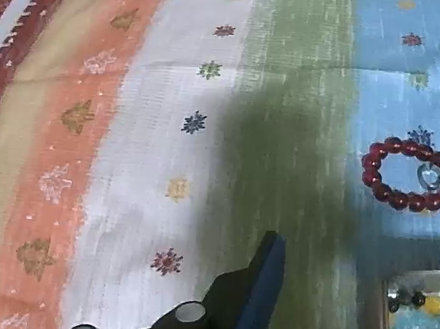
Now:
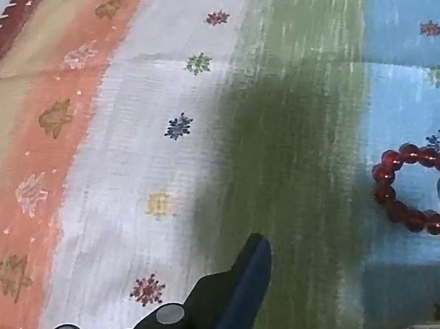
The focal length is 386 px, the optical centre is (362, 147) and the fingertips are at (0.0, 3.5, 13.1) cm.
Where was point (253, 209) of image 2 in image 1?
[260, 192]
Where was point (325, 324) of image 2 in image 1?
[323, 286]
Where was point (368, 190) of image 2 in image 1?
[358, 174]
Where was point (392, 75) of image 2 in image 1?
[378, 79]
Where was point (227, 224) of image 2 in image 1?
[238, 204]
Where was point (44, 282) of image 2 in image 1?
[67, 260]
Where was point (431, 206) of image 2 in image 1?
[412, 188]
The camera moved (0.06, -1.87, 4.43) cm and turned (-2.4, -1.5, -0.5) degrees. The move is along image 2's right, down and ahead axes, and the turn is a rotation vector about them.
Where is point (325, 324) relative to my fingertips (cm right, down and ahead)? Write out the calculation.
Same point in image 1: (323, 286)
Lens distortion: too large to triangulate
Depth ≈ 20.2 cm
Right of the camera ≈ -2.1 cm
Down from the camera ≈ 10.0 cm
Offset = (right, down, depth) − fingertips = (-2.1, 10.0, 20.2) − (0.0, 3.5, 13.1) = (-2.1, 6.5, 7.1) cm
If I closed now, would that point be between the fingertips? no
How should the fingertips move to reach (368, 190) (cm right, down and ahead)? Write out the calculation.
Same point in image 1: (358, 174)
Lens distortion: small
With the camera's turn undone = (358, 174) rotated by (2.4, 1.5, 0.5) degrees = (368, 158)
Parallax in y = 158 − 190 = -32 px
Pixels from centre = 158 − 147 = 11 px
Depth = (focal length × move down − pixels from centre × move ahead) / parallax = (386 × (-1.87) − 11 × 4.43) / (-32) = (-721.82 − 48.73) / (-32) = -770.55 / (-32) = 24.1 cm
Right of the camera = (x − centre x) × depth / focal length = (368 − 362) × 24.1 / 386 = 0.4 cm
Down from the camera = (y − centre y) × depth / focal length = (190 − 147) × 24.1 / 386 = 2.7 cm
Offset = (right, down, depth) − fingertips = (0.4, 2.7, 24.1) − (0.0, 3.5, 13.1) = (0.4, -0.8, 11.0) cm
If I closed now, would that point be between the fingertips? no
